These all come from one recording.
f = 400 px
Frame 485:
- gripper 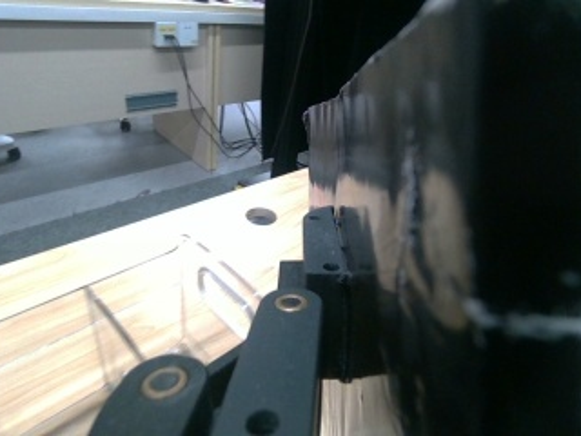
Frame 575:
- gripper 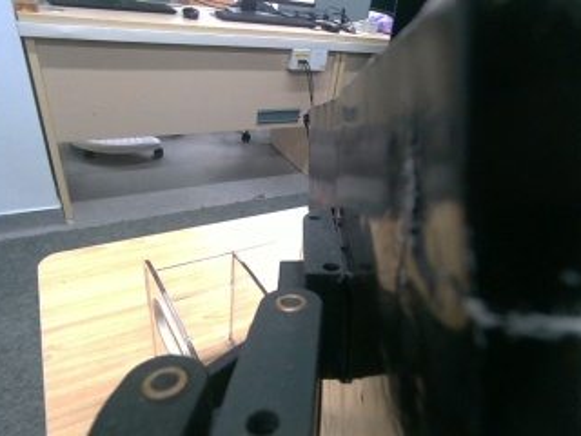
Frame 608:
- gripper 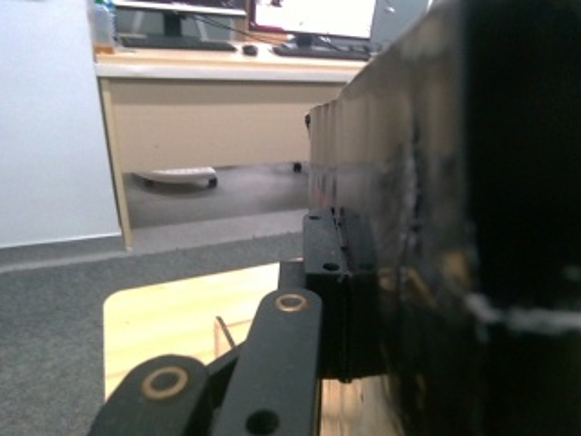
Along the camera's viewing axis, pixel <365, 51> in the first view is 1.61 meters out.
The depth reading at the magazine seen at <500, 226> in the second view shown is 0.04 meters.
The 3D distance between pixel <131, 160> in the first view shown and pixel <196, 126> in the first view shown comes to 0.36 meters.
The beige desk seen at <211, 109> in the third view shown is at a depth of 1.49 meters.
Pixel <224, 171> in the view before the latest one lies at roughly 2.08 meters from the camera.
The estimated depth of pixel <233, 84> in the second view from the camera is 1.60 meters.
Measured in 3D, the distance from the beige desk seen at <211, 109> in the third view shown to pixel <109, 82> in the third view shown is 0.35 meters.
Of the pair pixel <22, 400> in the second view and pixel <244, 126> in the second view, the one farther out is pixel <244, 126> in the second view.
